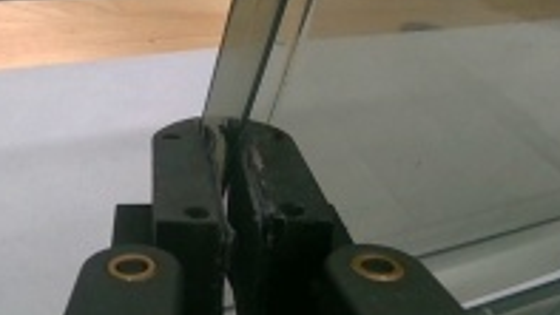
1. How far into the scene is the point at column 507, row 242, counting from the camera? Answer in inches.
8.9 in.
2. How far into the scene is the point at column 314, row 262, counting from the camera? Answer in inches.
3.2 in.
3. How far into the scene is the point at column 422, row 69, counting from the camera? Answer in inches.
5.8 in.
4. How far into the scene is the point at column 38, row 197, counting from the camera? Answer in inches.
8.8 in.
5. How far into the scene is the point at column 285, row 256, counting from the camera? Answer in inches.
3.2 in.
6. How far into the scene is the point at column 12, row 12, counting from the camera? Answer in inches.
13.8 in.
